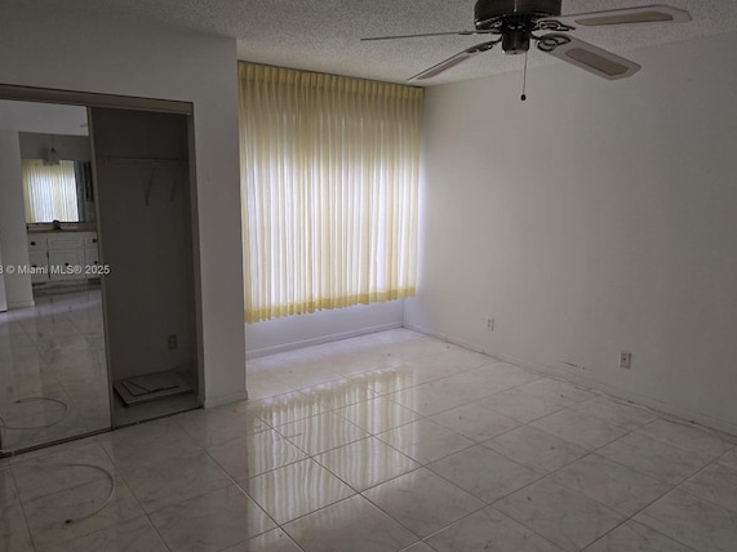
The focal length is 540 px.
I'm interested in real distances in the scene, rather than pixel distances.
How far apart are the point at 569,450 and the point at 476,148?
268 centimetres

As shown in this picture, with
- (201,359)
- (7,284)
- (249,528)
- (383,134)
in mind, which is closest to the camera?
(249,528)

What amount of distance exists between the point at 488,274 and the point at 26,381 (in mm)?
3546

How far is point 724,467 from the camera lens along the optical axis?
3.02m

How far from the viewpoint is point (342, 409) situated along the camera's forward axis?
3.71m

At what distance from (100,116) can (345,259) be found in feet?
7.74

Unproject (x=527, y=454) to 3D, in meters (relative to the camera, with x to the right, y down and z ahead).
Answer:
(0.91, 1.03, 3.13)

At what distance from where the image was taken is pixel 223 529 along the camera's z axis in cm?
241

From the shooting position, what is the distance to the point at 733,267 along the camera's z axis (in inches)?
129

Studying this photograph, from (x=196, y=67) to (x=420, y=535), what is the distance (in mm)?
2883

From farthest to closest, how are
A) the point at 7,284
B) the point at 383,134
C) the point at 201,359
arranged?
the point at 383,134 > the point at 201,359 > the point at 7,284

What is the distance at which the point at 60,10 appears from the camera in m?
2.77

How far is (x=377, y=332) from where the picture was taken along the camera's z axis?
561 centimetres

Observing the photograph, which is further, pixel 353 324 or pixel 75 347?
pixel 353 324

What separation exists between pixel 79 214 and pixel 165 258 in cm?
85

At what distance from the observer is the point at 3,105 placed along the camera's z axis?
9.01ft

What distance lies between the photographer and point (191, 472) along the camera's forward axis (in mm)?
2868

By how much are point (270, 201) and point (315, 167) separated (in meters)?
0.53

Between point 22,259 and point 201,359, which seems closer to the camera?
point 22,259

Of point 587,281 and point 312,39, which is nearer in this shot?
point 312,39

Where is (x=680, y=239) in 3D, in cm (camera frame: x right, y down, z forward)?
(201, -24, 350)

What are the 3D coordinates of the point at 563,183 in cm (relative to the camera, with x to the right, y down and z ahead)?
(148, -70, 413)

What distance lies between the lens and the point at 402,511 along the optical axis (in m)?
2.57
